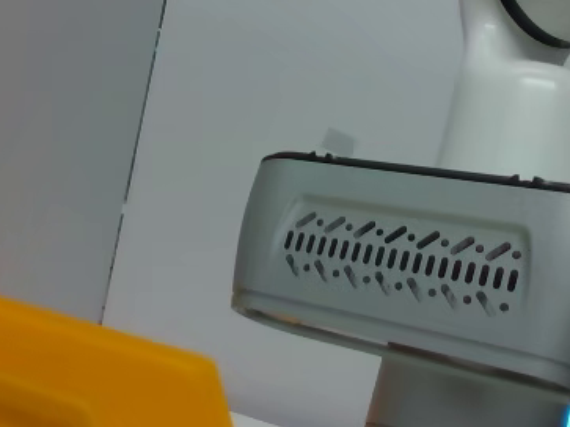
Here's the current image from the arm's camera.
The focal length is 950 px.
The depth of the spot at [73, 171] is 84.2 cm.
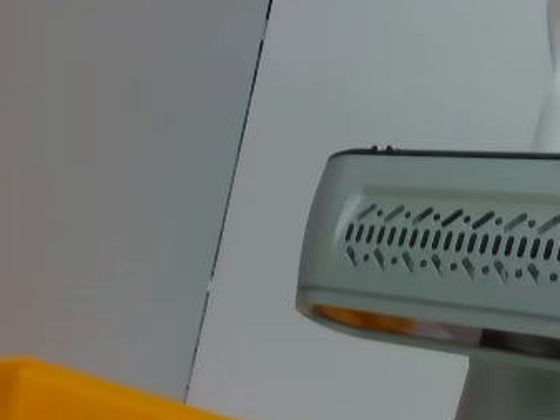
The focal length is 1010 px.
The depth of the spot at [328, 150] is 93.5 cm.
